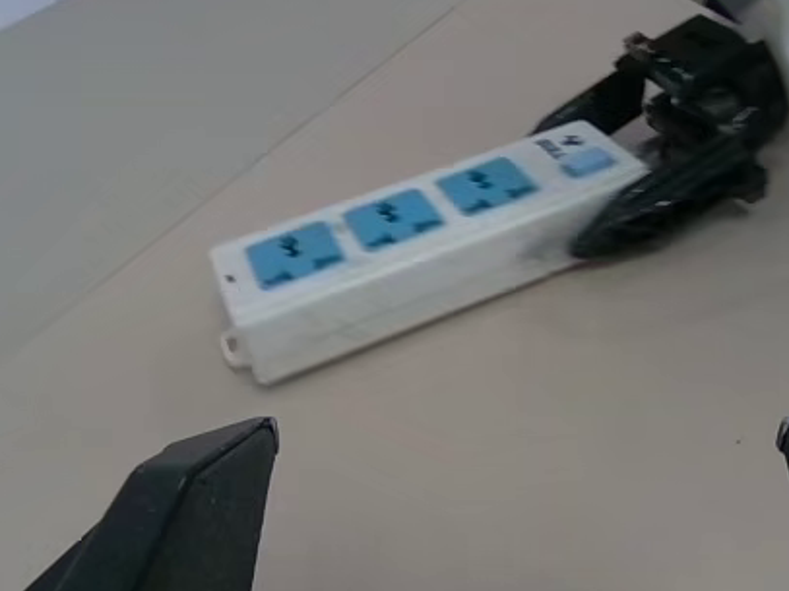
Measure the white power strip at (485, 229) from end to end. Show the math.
True size: about 16.7 cm
Endpoints: (230, 318), (637, 177)
Apparent size = sqrt((637 - 230)^2 + (318 - 177)^2) = 431 px
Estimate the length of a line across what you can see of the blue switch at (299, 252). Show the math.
True size: about 3.4 cm
Endpoints: (252, 270), (333, 240)
Apparent size = sqrt((333 - 252)^2 + (270 - 240)^2) = 86 px
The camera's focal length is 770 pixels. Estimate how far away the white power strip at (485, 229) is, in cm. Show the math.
Distance from the camera = focal length * true size / apparent size = 770 * 16.7 / 431 = 29.8 cm
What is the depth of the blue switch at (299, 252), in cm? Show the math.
Distance from the camera = focal length * true size / apparent size = 770 * 3.4 / 86 = 30.4 cm
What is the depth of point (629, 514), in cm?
24.2
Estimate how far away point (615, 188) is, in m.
0.304
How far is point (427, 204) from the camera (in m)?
0.310
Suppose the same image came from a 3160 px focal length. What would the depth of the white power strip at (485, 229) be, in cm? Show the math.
Distance from the camera = focal length * true size / apparent size = 3160 * 16.7 / 431 = 122.4 cm
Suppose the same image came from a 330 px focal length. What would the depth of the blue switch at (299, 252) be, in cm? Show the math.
Distance from the camera = focal length * true size / apparent size = 330 * 3.4 / 86 = 13.0 cm
